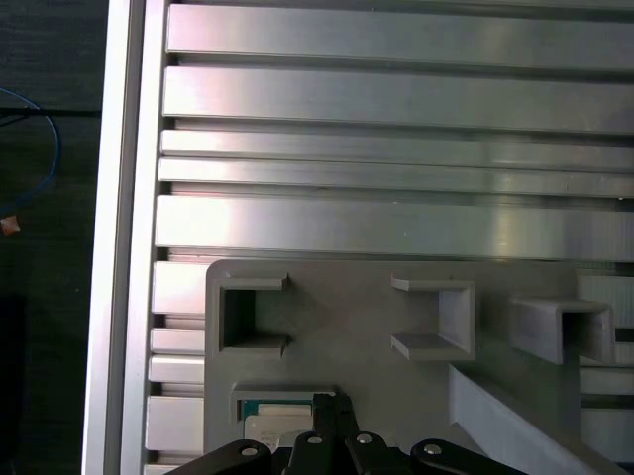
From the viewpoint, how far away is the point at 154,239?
0.234m

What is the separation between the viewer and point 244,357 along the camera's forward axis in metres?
0.225

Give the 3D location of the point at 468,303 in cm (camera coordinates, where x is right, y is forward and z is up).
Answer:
(7.3, 18.9, -2.9)

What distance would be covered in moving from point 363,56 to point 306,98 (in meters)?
0.043

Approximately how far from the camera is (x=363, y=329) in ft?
0.742

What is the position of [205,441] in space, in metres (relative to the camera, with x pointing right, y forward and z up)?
(-0.064, 0.223, -0.114)

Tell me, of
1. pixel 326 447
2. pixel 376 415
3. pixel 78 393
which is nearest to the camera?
pixel 326 447

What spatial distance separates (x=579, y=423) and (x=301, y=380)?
0.164m

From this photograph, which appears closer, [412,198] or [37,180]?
[412,198]

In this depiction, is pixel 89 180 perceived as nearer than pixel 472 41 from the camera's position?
No

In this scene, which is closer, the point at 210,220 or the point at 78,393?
the point at 210,220

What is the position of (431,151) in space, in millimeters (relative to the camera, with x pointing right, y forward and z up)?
(69, 237, 55)

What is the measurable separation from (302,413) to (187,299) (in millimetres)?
93

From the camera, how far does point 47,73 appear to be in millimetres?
1099

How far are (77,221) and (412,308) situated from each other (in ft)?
3.680

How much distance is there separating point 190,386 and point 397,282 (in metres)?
0.136

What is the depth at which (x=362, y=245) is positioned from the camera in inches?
9.20

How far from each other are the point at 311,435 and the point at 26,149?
131.6 centimetres

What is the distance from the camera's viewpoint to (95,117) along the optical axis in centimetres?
109.1

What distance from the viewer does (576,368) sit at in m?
0.227

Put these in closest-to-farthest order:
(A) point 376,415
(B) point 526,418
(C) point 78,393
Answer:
(B) point 526,418
(A) point 376,415
(C) point 78,393

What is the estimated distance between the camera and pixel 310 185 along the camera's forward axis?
236 mm

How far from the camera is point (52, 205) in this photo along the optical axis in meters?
1.083
